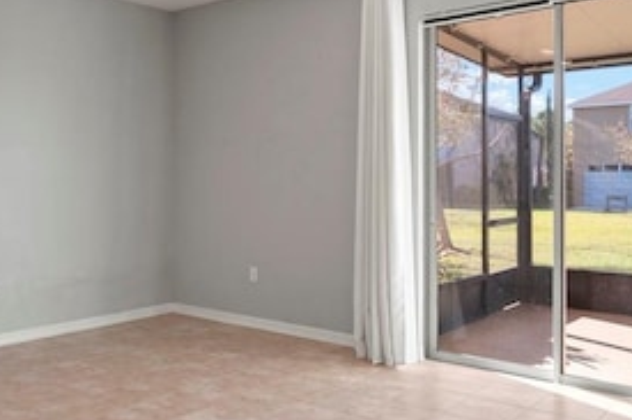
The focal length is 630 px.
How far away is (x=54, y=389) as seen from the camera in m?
3.88

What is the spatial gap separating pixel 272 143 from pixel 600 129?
257 centimetres

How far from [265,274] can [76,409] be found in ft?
7.08

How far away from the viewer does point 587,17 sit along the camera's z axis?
3.97 meters

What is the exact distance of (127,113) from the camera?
5687 mm

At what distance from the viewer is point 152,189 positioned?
5.93 metres

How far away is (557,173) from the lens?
4.07 meters

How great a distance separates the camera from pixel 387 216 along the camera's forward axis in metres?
4.45

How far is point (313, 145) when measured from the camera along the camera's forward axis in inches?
201

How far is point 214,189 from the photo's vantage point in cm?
579

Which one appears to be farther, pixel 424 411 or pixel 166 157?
pixel 166 157

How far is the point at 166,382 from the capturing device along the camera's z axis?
403 centimetres

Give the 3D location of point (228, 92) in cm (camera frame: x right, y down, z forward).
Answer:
(-79, -106, 564)

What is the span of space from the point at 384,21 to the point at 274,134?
4.67ft

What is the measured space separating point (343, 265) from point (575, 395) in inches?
73.4

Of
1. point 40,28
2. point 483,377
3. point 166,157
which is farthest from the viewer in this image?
point 166,157

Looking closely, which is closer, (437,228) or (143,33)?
(437,228)

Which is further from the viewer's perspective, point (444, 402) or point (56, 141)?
point (56, 141)

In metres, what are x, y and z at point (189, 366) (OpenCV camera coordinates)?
(-0.86, 1.05, 4.37)

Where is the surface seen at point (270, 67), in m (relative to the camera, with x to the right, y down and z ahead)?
(-0.39, -1.22, 5.34)

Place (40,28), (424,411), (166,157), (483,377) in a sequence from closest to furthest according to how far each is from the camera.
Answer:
1. (424,411)
2. (483,377)
3. (40,28)
4. (166,157)

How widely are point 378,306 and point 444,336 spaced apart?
1.99ft

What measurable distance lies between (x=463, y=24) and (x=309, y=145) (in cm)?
152
